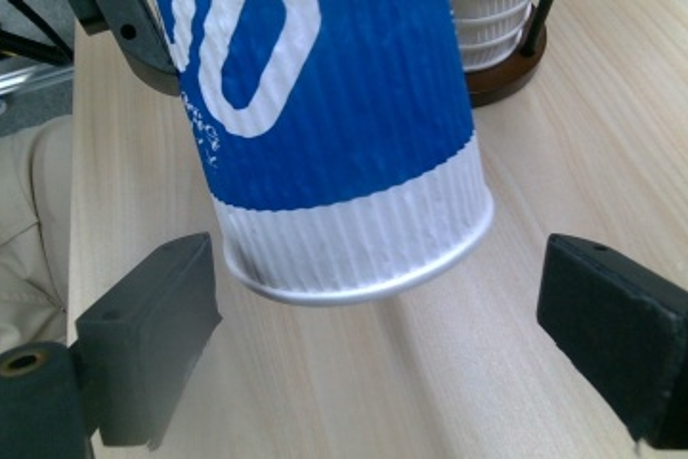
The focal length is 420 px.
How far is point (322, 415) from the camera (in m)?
0.171
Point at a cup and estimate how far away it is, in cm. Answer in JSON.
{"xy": [323, 90], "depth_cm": 7.6}
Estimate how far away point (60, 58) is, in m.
1.207
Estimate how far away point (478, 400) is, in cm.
16.8
